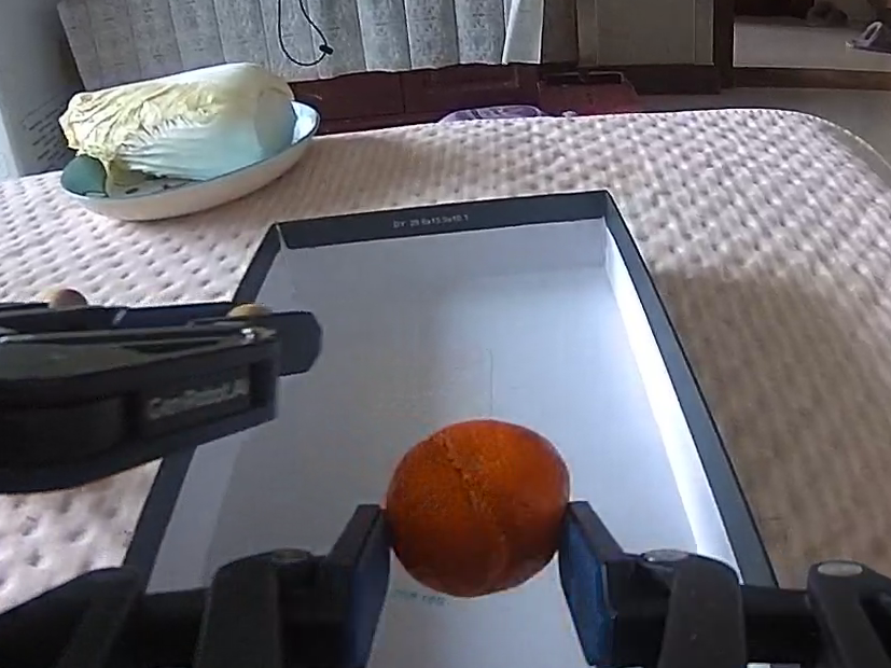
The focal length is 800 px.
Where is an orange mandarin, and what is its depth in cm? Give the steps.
Position in the image: (477, 508)
Opposite edges: (449, 594), (500, 422)
Size in pixels = sqrt((500 - 449)^2 + (594 - 422)^2) = 179 px
Actual size ≈ 3.2 cm
Depth = focal length * actual size / size in pixels = 800 * 3.2 / 179 = 14.3 cm
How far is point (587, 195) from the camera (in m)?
0.39
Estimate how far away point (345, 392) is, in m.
0.33
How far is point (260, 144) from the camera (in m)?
0.53
